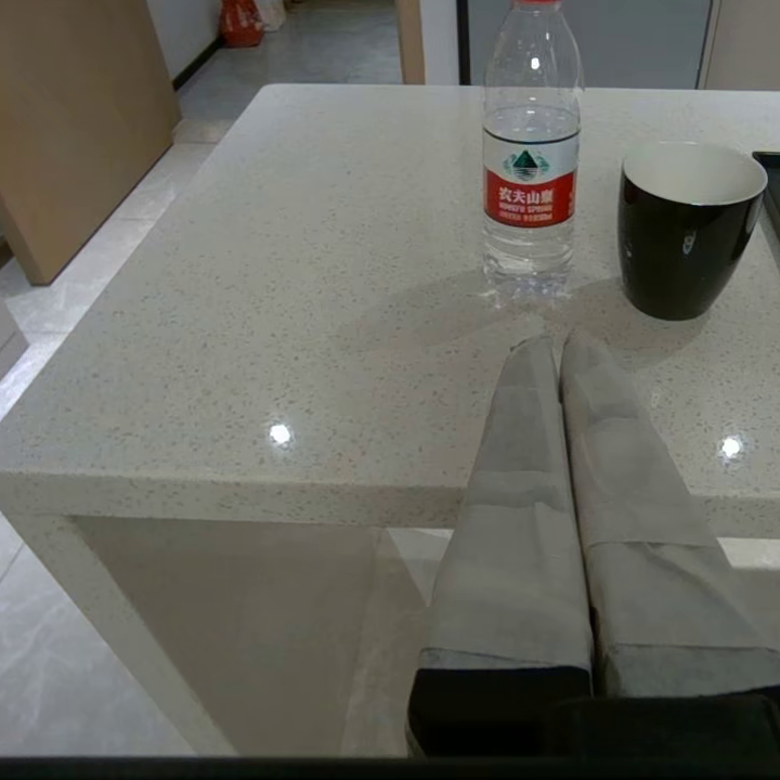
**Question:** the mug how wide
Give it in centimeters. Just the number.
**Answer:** 8.2

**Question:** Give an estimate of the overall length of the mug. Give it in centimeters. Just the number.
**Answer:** 12.1

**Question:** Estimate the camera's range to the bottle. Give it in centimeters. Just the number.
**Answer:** 42.3

